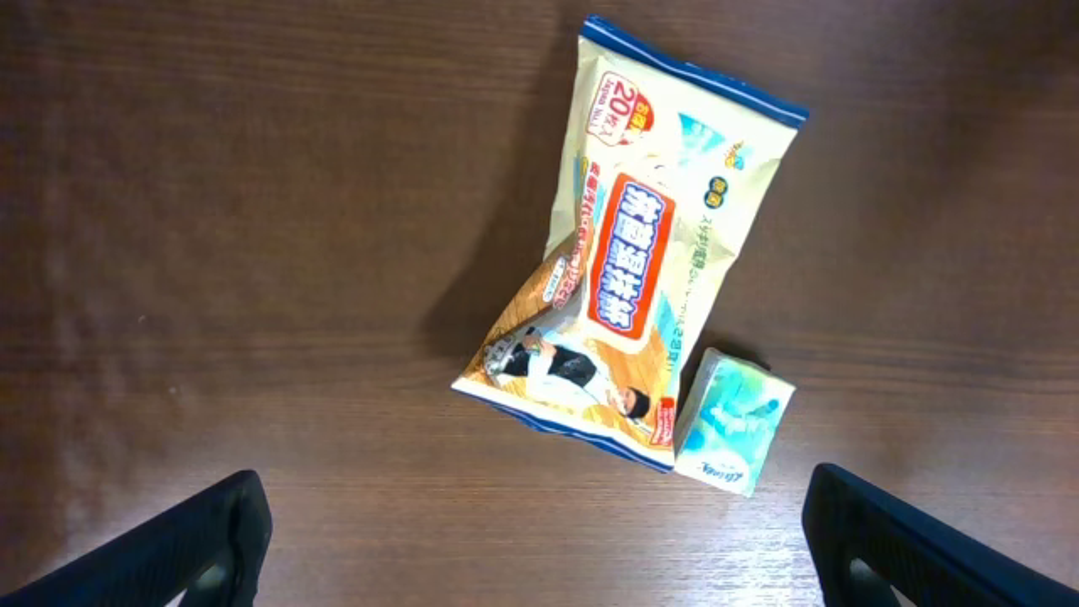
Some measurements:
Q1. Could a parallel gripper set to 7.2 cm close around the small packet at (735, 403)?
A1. Yes

